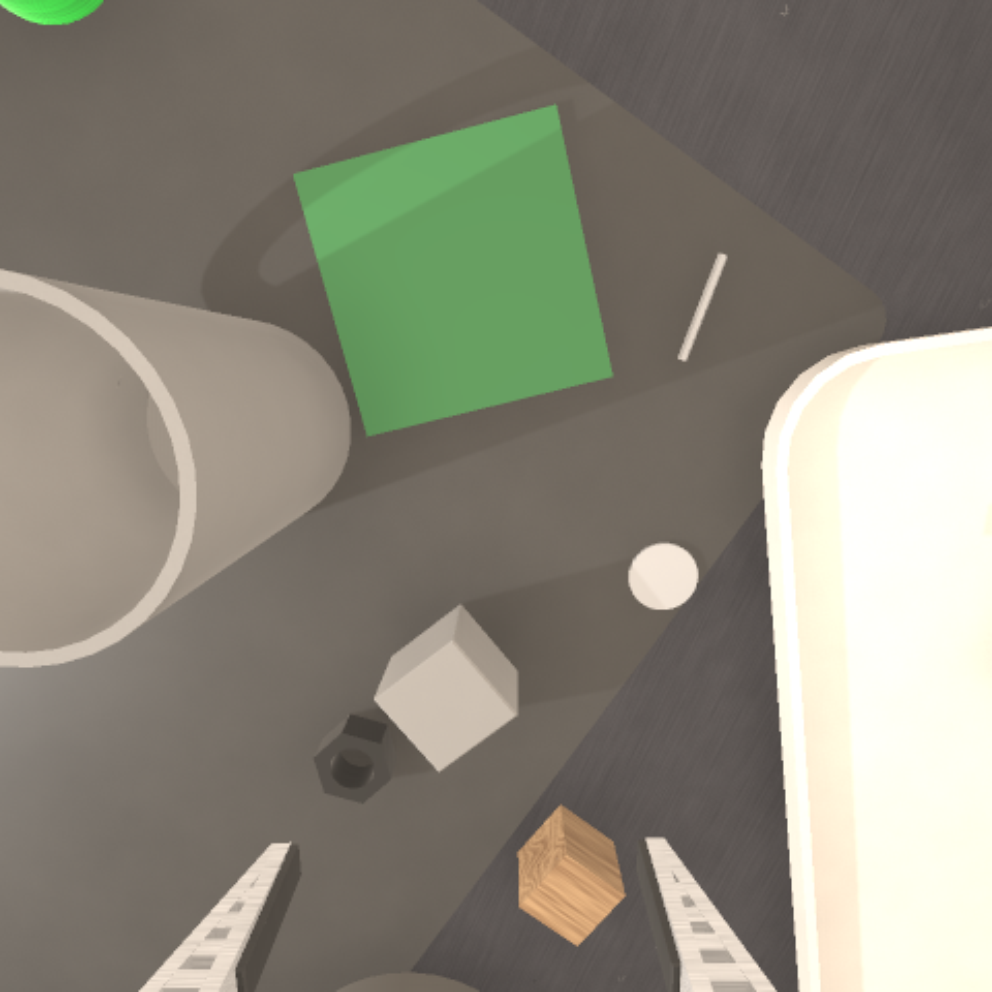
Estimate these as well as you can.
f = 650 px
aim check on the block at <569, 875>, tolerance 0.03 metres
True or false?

false

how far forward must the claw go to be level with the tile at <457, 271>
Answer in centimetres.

9.9

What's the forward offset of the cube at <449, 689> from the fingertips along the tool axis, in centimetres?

6.6

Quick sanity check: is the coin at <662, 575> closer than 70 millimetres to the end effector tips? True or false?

false

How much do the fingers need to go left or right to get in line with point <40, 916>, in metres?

left 0.183

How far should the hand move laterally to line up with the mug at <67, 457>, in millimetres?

left 116

